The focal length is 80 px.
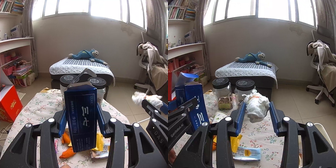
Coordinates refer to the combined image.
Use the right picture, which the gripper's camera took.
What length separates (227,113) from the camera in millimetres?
403

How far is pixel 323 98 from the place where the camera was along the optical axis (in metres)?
0.818

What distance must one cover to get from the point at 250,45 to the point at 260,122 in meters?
1.063

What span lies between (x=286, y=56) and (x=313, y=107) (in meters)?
0.816

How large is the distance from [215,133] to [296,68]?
1349mm

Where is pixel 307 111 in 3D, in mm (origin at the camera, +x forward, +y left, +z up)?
(687, -613, -306)

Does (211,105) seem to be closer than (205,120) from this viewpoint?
No

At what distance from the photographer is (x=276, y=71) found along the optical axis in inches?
38.55

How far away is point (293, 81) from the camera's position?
1.227m

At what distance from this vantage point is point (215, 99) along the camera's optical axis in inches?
19.51

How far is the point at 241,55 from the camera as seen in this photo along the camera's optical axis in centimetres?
117.9

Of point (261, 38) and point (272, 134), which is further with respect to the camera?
point (261, 38)

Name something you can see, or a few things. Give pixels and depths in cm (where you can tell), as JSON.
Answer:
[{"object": "crumpled white tissue wad", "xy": [257, 108], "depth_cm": 10.1}, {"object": "draped chair", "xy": [327, 72]}, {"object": "yellow wrapper", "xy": [235, 142], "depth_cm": 21.7}, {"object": "blue-and-white packet", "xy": [246, 154]}, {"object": "paper cup", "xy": [219, 115], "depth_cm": 32.3}]

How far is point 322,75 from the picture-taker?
0.586m

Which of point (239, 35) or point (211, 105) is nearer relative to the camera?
point (211, 105)

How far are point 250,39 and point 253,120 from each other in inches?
46.74

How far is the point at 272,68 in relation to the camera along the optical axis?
781 millimetres

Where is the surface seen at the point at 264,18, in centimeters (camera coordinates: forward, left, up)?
(88.0, -15.4, 96.4)
